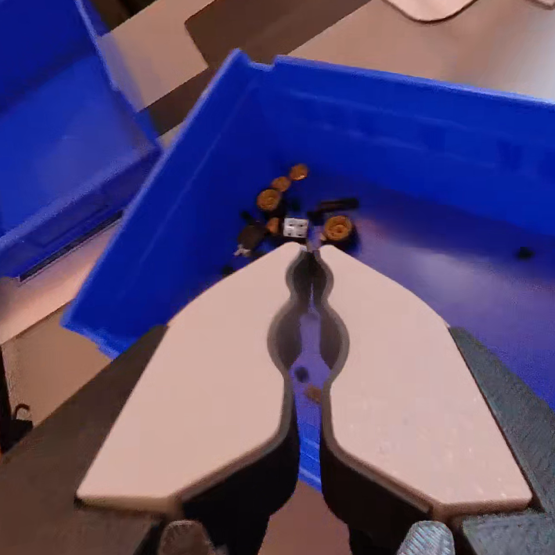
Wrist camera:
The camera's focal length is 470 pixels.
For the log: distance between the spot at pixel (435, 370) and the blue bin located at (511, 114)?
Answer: 8.2 inches
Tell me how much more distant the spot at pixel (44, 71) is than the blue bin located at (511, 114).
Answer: 13.5 inches
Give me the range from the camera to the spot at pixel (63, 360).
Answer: 15.9 inches
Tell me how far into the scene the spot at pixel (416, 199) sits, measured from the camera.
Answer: 13.4 inches
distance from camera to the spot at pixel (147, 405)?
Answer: 3.1 inches
